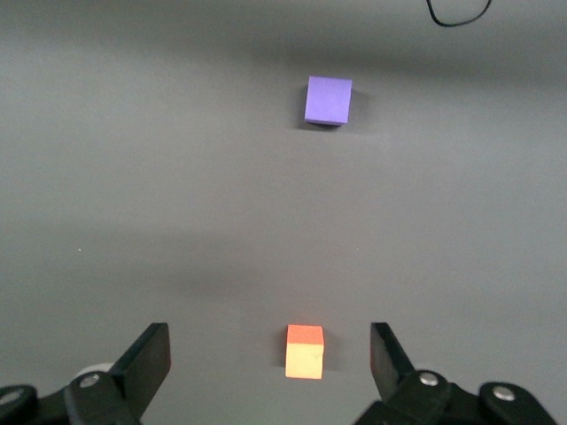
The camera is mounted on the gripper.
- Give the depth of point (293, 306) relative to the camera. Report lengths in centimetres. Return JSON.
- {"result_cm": 61.0}
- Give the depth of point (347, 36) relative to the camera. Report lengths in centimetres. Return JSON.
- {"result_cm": 53.4}
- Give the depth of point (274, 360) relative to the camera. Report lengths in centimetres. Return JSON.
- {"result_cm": 62.9}
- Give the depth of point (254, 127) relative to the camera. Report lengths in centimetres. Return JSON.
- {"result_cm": 56.1}
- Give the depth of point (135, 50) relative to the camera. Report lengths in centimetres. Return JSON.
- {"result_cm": 54.7}
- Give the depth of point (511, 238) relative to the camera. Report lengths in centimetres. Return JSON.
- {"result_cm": 57.8}
